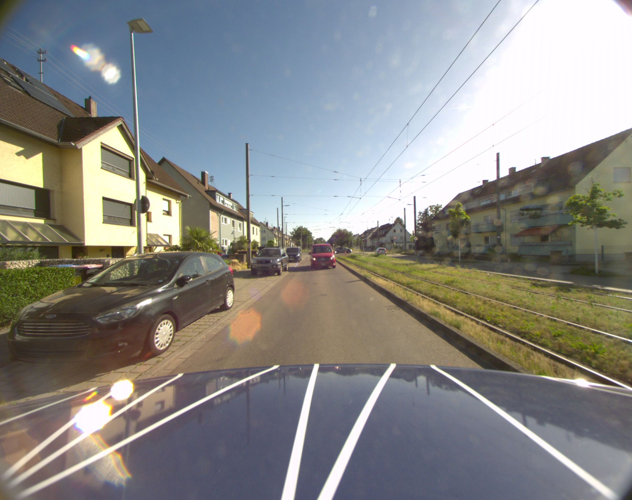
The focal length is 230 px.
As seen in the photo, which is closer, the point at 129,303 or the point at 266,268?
the point at 129,303

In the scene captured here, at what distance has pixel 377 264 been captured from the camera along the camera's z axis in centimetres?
1997

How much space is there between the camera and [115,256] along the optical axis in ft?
45.3

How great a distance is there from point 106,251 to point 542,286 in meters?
21.0

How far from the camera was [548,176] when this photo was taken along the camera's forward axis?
992 inches

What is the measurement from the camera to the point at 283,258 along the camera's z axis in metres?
14.5

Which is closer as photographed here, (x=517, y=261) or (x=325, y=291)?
(x=325, y=291)

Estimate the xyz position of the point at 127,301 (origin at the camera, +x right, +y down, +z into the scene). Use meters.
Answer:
(-2.74, 0.75, 3.31)

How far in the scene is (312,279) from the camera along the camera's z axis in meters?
12.1

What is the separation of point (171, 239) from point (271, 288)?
13146mm

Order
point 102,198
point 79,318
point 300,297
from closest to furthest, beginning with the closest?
point 79,318 < point 300,297 < point 102,198

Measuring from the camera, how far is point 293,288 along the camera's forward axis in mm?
9671

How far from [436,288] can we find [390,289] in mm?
2139

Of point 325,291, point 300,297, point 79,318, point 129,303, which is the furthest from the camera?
point 325,291

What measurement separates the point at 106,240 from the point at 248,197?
29.9 ft

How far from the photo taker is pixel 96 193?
11213 millimetres

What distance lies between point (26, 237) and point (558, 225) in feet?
115

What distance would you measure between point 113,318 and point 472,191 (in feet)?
164

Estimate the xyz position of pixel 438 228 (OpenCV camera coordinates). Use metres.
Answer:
(23.28, -4.01, 43.01)

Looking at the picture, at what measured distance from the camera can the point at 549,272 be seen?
47.3 ft

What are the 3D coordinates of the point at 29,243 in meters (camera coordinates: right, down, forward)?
(-10.96, -0.27, 8.71)

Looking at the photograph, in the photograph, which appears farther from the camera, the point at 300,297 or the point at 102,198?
the point at 102,198

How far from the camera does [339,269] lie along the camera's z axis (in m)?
18.0
